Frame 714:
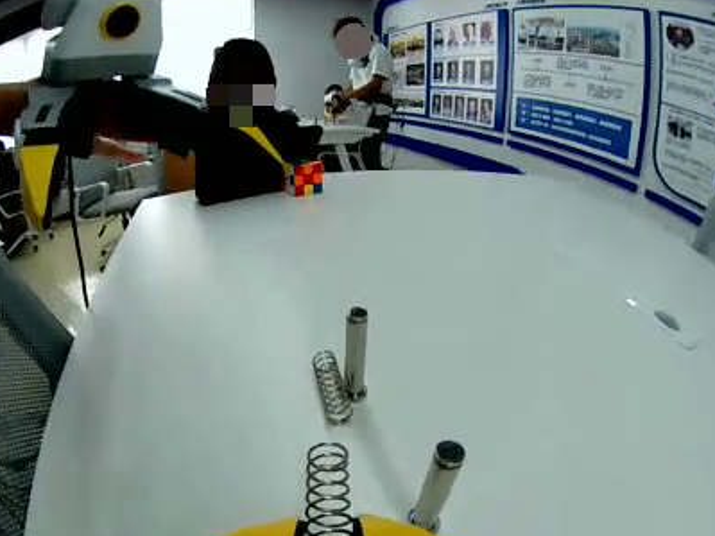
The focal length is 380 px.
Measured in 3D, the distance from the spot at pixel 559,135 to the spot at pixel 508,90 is 62 centimetres.
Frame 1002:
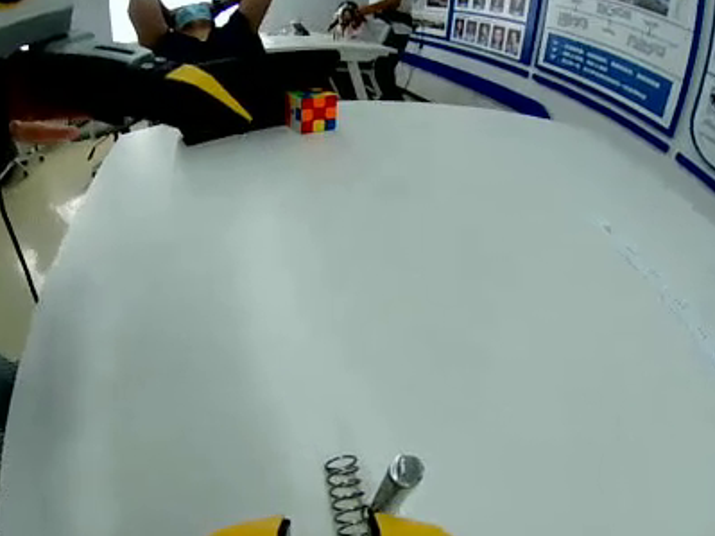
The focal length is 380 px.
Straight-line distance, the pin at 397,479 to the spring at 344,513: 6 centimetres.
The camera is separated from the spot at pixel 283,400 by 18 centimetres.
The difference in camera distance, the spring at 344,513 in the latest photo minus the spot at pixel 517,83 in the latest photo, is -240 centimetres.
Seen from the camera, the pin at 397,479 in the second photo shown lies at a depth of 10 centimetres.
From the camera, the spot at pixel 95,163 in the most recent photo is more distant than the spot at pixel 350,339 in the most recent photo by 221 centimetres.
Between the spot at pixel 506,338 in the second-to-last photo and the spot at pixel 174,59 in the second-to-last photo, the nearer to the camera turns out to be the spot at pixel 506,338 in the second-to-last photo.
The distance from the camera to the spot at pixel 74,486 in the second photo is 13 centimetres.
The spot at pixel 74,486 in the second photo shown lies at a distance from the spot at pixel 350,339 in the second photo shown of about 18 centimetres.
